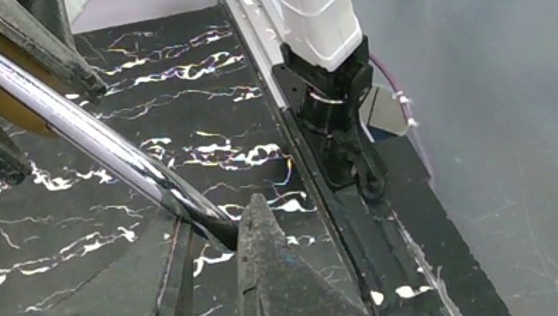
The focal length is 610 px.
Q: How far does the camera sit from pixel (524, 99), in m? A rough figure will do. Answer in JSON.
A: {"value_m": 0.79}
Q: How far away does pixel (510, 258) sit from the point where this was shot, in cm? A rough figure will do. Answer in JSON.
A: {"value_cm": 65}
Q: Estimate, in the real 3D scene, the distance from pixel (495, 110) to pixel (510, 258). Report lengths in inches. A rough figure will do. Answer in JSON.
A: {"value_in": 8}
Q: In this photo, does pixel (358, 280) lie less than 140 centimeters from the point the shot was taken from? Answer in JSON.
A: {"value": true}
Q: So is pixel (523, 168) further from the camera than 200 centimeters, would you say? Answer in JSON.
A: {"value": false}
